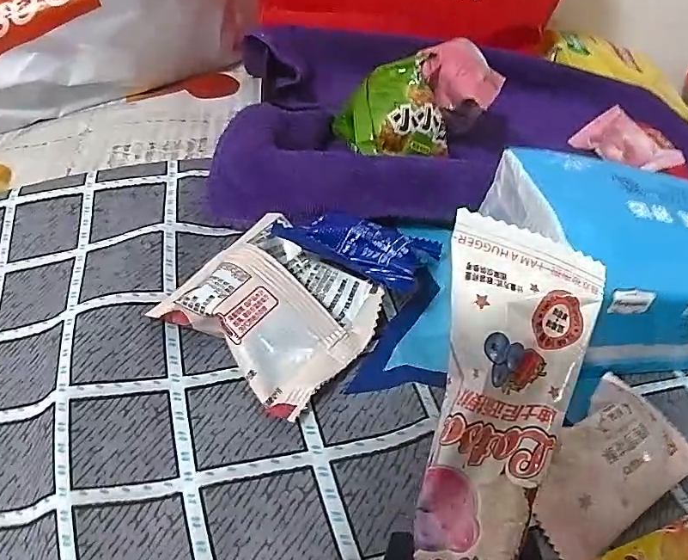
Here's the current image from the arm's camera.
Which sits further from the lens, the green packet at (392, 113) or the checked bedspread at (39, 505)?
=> The green packet.
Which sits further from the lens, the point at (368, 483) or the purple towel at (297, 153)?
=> The purple towel at (297, 153).
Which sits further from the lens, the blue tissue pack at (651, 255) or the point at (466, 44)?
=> The point at (466, 44).
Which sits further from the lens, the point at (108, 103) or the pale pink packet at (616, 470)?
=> The point at (108, 103).
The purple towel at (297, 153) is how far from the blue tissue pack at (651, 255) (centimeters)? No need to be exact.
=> 14 cm.
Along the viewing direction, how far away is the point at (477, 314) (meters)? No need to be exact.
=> 0.10 m.
